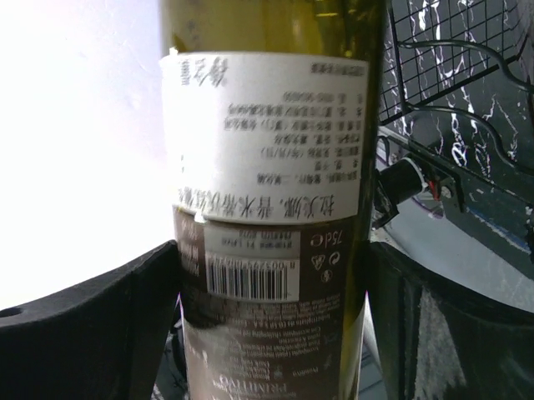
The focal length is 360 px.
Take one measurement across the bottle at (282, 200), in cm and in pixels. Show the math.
Real span ≈ 6.2 cm
Opposite edges: (173, 200), (371, 200)
Apparent span = 371 − 173 = 198 px
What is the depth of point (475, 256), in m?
0.566
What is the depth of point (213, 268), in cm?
10.7
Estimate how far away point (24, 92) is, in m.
0.651
